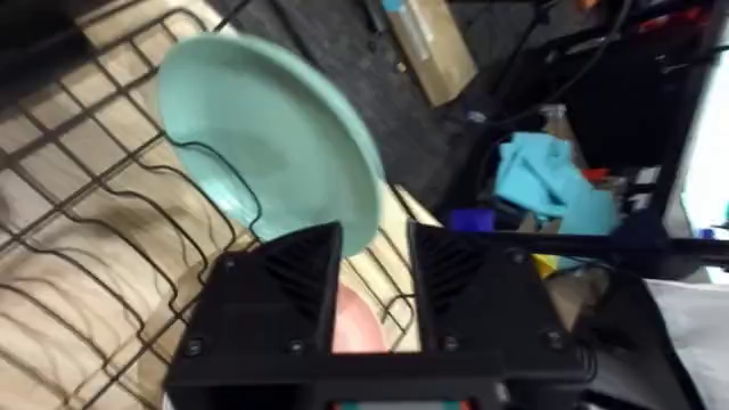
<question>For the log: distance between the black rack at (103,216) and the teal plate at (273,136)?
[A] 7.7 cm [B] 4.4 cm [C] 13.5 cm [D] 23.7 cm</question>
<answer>C</answer>
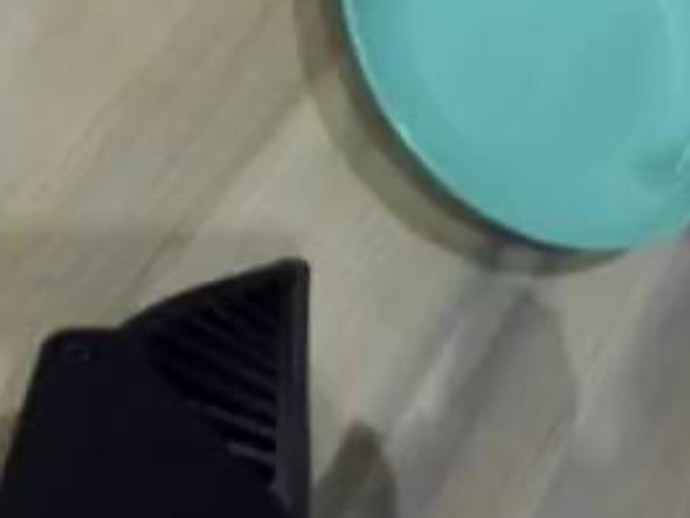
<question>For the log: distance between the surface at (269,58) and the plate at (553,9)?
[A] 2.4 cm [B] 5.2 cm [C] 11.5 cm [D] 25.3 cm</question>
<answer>C</answer>
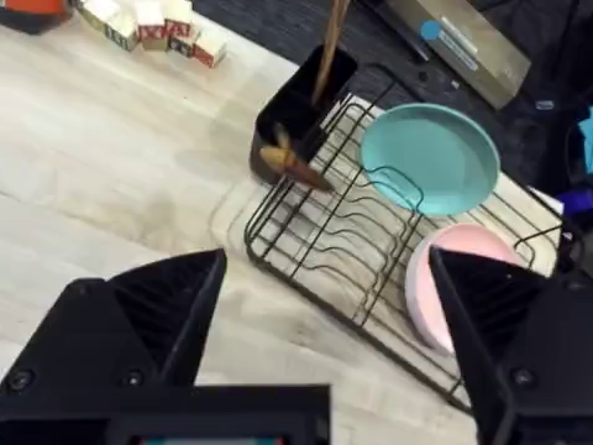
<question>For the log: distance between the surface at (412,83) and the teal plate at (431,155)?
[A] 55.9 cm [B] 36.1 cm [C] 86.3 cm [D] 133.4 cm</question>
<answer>D</answer>
